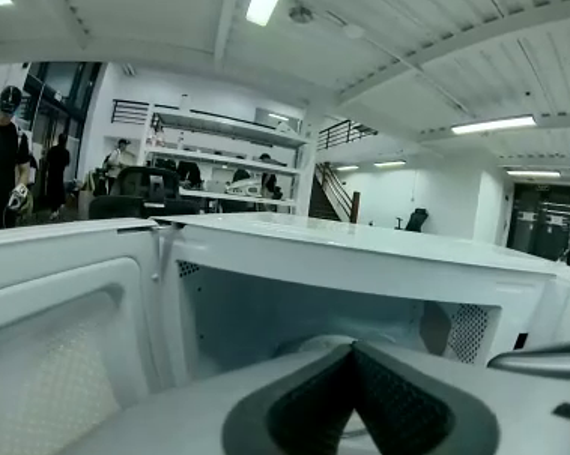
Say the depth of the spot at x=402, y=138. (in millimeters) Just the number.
3846

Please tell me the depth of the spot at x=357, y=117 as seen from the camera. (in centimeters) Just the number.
351

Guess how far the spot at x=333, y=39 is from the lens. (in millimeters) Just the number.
2074

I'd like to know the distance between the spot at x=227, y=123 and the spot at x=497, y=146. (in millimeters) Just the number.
4933

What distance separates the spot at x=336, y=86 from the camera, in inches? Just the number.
123

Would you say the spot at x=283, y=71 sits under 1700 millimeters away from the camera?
No.

